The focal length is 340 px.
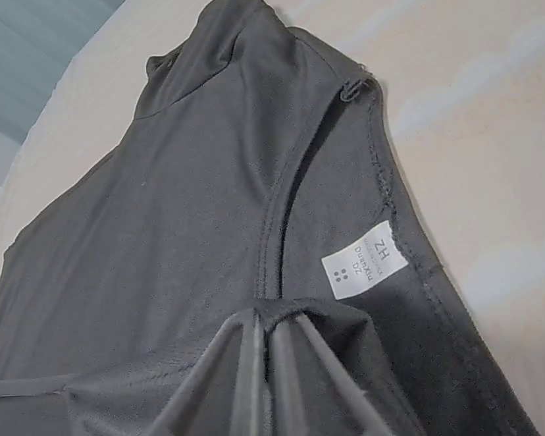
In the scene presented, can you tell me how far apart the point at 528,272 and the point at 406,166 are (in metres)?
0.063

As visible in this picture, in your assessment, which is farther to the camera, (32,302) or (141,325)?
(32,302)

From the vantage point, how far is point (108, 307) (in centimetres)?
22.8

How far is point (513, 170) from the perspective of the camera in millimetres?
107

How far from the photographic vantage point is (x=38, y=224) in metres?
0.424

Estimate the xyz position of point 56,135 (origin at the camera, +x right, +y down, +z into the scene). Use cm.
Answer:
(-49.5, -16.9, 67.9)

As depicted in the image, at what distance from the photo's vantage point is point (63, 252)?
322 millimetres

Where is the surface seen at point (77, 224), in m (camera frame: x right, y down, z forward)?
(-0.200, 0.014, 0.326)

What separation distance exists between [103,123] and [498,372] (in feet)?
1.652

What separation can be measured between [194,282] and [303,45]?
6.21 inches

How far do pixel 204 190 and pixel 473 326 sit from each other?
0.531 feet

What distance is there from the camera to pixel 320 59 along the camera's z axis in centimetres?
18.3

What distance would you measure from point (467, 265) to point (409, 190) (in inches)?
1.48

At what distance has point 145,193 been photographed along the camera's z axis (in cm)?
25.6

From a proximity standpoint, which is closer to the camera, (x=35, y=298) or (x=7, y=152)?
(x=35, y=298)

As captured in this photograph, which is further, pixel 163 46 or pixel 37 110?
pixel 37 110

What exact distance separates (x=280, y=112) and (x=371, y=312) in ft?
0.395

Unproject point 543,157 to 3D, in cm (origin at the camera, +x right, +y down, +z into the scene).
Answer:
(9.5, -1.6, 10.1)

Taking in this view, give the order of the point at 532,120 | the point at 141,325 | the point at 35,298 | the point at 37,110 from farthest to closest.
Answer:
the point at 37,110 > the point at 35,298 > the point at 141,325 > the point at 532,120

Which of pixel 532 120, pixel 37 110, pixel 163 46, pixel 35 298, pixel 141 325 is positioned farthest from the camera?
pixel 37 110

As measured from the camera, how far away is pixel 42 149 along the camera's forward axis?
0.730 metres

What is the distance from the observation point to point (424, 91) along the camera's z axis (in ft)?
0.463

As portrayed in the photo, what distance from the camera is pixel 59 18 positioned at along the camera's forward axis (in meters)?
1.406
